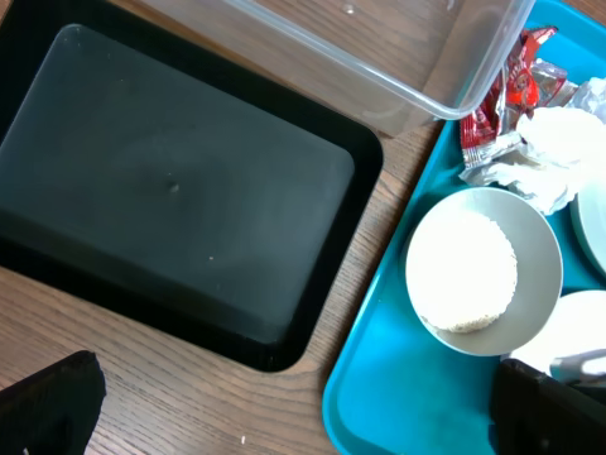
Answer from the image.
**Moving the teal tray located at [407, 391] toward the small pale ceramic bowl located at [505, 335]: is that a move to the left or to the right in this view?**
right

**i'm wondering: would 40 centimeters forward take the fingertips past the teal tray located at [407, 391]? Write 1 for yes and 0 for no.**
1

